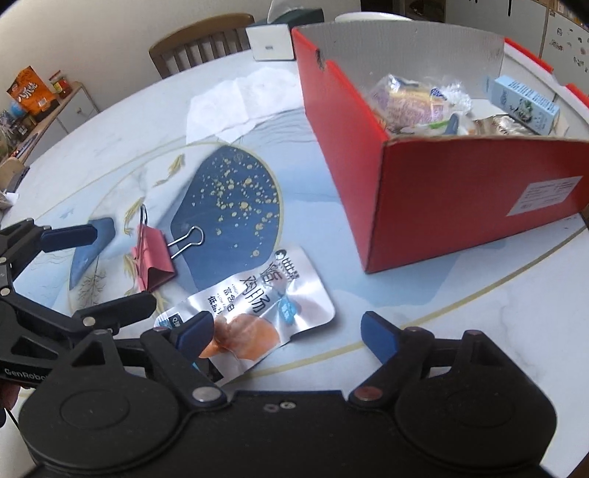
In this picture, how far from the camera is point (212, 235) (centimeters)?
22.1 cm

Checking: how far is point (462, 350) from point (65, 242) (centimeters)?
25.7 cm

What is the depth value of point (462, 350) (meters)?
0.070 m

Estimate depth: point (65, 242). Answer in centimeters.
16.8 cm

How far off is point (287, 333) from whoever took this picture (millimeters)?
161 mm

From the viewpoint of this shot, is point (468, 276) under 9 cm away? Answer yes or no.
no

